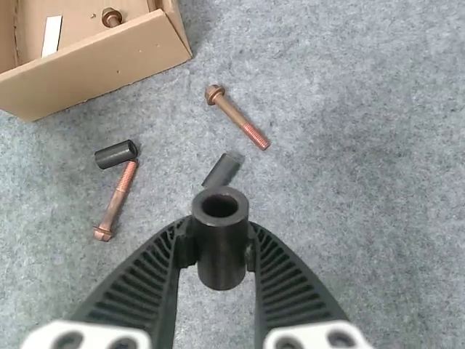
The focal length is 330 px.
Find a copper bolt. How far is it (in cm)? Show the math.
Location: (213, 92)
Edge pixels: (207, 87), (267, 147)
Size in the image = sqrt((267 - 207)**2 + (147 - 87)**2) = 85 px
True size ~ 7.7 cm
Distance from the camera = focal length * true size / size in the image = 330 * 7.7 / 85 = 29.9 cm
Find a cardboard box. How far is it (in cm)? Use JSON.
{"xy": [97, 59], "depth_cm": 28.1}
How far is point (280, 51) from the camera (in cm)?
30.4
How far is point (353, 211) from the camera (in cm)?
26.2
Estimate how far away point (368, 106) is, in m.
0.278
